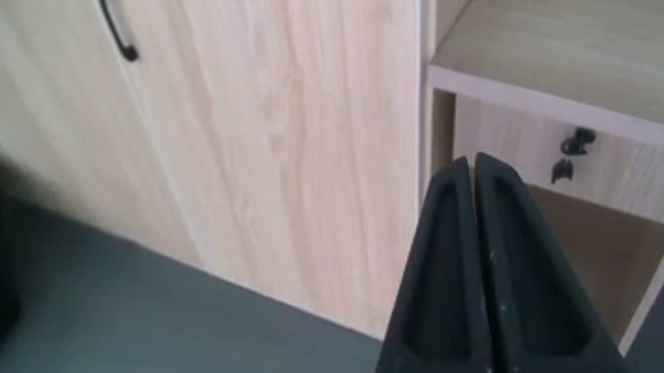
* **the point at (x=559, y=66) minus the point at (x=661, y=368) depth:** -430 millimeters
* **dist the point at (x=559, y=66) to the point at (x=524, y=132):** 78 millimeters
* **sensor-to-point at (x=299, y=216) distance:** 924 millimeters
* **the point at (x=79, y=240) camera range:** 1336 millimeters
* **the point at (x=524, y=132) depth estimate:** 651 millimeters
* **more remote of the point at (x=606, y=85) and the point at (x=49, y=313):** the point at (x=49, y=313)
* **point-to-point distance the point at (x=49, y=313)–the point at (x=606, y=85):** 1080 millimeters
